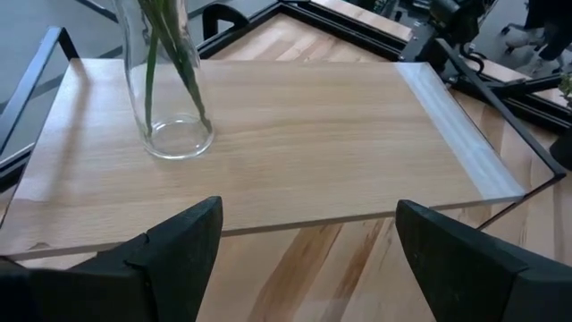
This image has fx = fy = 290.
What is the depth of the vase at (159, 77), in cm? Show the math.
True size ≈ 4.8 cm
Edge pixels: (128, 83), (199, 70)
Size in pixels = √((199 − 128)² + (83 − 70)²) = 72 px
Depth = focal length × true size ÷ size in pixels = 290 × 4.8 ÷ 72 = 19.3 cm
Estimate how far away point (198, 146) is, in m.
0.236
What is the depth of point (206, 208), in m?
0.093
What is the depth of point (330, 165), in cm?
24.9
